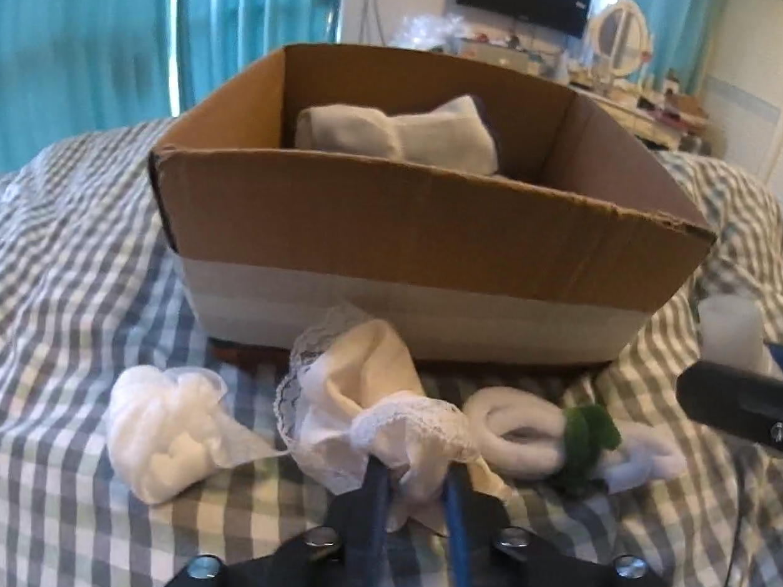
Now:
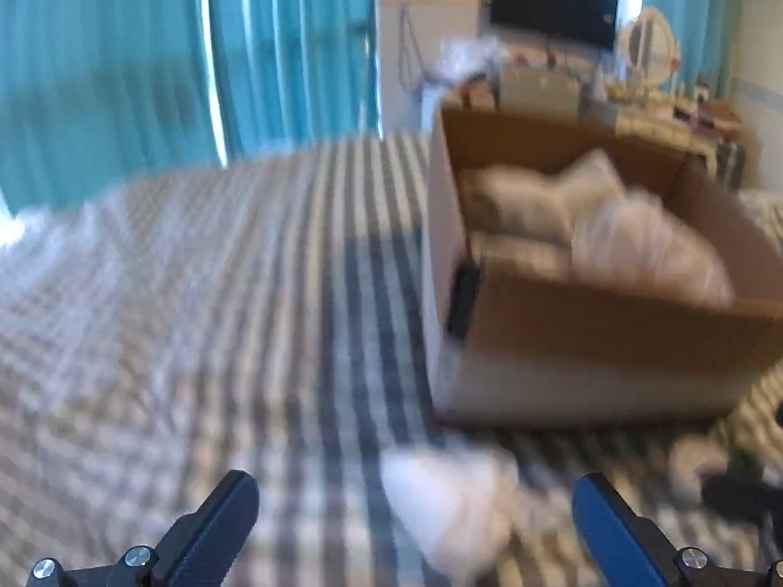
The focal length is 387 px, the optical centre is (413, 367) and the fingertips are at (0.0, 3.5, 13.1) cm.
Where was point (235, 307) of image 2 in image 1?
[89, 249]
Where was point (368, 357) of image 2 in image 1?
[176, 289]
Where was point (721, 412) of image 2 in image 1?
[589, 365]
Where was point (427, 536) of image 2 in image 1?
[109, 444]
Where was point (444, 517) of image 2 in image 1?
[116, 425]
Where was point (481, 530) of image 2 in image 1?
[150, 441]
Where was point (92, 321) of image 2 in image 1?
out of view
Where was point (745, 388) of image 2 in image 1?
[625, 338]
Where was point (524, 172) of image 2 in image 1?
[372, 108]
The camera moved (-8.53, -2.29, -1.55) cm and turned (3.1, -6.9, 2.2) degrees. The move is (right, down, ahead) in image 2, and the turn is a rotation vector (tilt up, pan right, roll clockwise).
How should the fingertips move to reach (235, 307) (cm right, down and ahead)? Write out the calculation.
Match in image 1: (89, 249)
Lens distortion: too large to triangulate
Depth ≈ 23.0 cm
Right of the camera ≈ -11.5 cm
Down from the camera ≈ -3.9 cm
From the fingertips = (right, down, depth) − fingertips = (-11.5, -3.9, 23.0) − (0.0, 3.5, 13.1) = (-11.5, -7.4, 9.9) cm
Is that point where the fingertips would close? no
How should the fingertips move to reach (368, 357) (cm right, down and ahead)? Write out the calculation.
Match in image 1: (176, 289)
Lens distortion: too large to triangulate
Depth ≈ 21.6 cm
Right of the camera = (x − centre x) × depth / focal length = (368 − 413) × 21.6 / 387 = -2.5 cm
Down from the camera = (y − centre y) × depth / focal length = (357 − 367) × 21.6 / 387 = -0.6 cm
From the fingertips = (right, down, depth) − fingertips = (-2.5, -0.6, 21.6) − (0.0, 3.5, 13.1) = (-2.5, -4.1, 8.5) cm
Is that point where the fingertips would close? no
